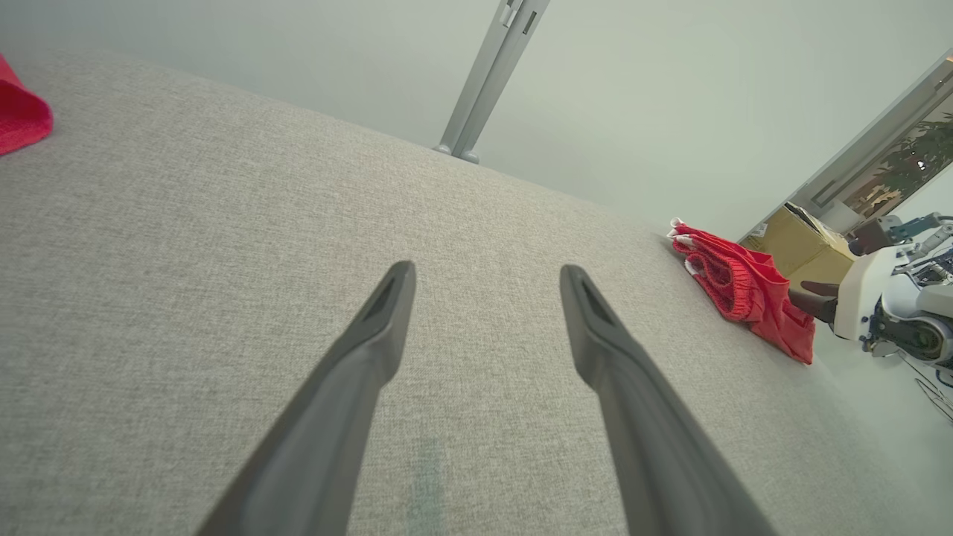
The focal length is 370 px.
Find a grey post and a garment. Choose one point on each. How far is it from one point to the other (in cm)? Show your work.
Grey post: pixel (491, 75), depth ~ 56.6 cm
Garment: pixel (744, 298), depth ~ 34.2 cm
Gap in the image plane ~ 39.8 cm
Depth gap = 56.6 - 34.2 = 22.4 cm
Total distance = sqrt(gap in the image plane**2 + depth gap**2) = sqrt(39.8**2 + 22.4**2) = 45.7 cm
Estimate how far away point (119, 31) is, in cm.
35.8
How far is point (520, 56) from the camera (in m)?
0.556
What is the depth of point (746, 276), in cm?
34.2
